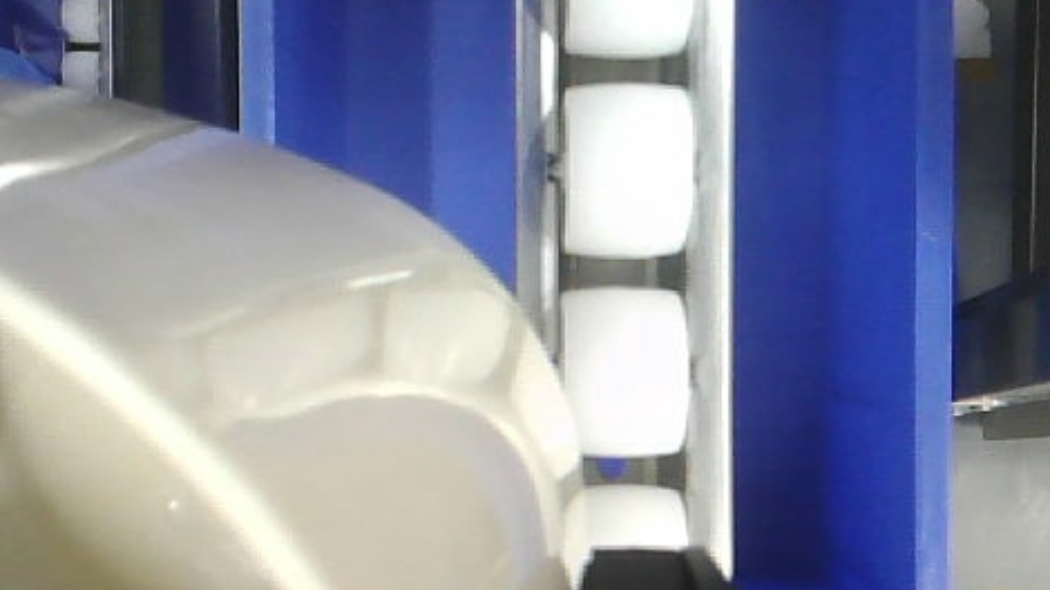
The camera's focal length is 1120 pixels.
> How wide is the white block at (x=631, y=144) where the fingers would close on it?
2.3 cm.
